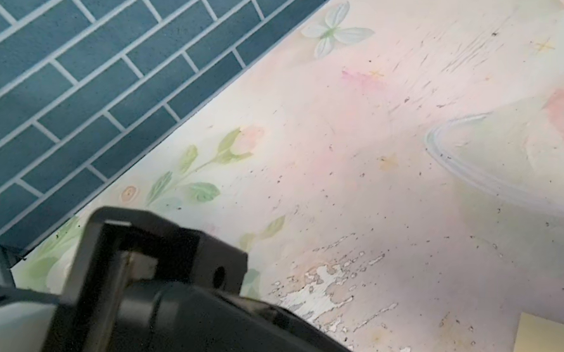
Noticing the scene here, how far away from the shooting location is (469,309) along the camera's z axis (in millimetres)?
318

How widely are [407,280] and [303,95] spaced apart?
11.18 inches

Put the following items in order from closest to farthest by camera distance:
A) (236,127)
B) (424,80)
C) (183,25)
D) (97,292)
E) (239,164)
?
(97,292) < (424,80) < (239,164) < (236,127) < (183,25)

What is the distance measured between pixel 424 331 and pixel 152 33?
0.50m

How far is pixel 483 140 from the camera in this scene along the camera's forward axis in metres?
0.40

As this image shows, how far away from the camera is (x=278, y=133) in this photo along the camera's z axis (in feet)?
1.78

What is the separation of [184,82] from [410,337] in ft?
1.61

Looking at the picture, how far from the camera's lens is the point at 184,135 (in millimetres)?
621

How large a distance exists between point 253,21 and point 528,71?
420mm

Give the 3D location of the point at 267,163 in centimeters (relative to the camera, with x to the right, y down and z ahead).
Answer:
(-1.1, -1.3, 52.2)

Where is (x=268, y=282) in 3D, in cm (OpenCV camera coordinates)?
(-0.8, 9.6, 42.5)

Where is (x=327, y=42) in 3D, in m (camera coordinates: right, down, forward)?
(0.069, -0.173, 0.607)

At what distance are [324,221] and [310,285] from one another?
6.4cm

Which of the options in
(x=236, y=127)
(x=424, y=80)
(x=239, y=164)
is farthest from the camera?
(x=236, y=127)

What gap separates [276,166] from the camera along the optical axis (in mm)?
511

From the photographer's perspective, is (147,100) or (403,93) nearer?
(403,93)

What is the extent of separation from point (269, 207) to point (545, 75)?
0.33 m

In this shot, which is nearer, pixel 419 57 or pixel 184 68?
pixel 419 57

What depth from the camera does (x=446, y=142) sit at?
0.42 m

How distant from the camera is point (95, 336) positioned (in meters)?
0.11

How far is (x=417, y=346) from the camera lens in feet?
1.06

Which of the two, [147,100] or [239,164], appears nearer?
[239,164]

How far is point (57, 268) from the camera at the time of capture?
57.3 cm
